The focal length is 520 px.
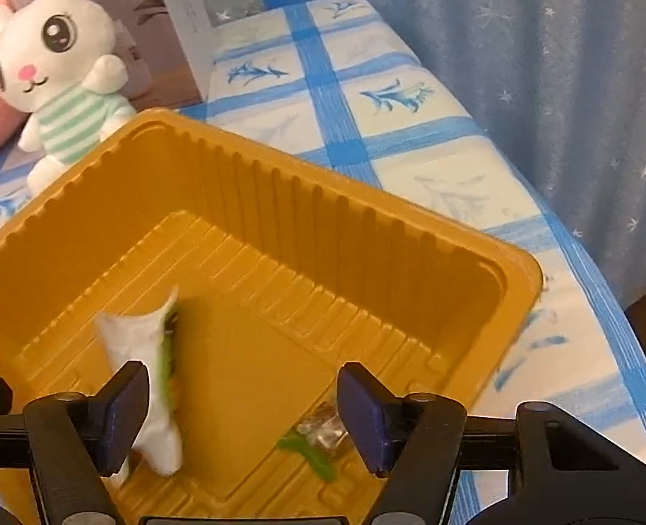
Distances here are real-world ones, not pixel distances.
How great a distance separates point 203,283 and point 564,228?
0.720 feet

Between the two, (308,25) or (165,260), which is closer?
(165,260)

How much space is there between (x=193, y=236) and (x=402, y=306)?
0.151m

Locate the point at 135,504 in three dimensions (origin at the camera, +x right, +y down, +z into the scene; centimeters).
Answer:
(-8.6, 11.8, 22.4)

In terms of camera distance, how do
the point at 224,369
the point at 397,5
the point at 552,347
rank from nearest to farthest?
the point at 552,347 < the point at 224,369 < the point at 397,5

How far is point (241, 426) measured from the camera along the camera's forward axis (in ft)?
0.811

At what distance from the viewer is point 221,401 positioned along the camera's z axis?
0.257 metres

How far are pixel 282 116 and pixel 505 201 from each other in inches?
7.67

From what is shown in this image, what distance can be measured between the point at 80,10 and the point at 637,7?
65.7 cm

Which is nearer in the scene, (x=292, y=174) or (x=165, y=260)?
(x=292, y=174)

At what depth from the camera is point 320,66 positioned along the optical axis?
1.521 ft

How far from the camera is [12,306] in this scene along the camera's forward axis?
28.7 cm

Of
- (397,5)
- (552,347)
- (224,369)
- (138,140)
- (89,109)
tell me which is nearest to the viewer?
(552,347)

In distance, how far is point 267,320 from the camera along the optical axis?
0.286 m

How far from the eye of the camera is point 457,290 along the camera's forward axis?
0.747 feet

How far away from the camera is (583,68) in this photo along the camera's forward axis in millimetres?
585

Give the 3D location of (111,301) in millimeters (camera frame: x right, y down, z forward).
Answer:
(-131, 25, 313)

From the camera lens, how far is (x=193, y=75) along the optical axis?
1.440ft

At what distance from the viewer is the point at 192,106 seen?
0.458 m

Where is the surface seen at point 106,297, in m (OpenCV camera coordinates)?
(-0.137, 0.023, 0.316)

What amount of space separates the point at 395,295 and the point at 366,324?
0.027 metres

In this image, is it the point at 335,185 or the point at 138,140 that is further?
the point at 138,140

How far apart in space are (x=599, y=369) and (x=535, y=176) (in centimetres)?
55.0
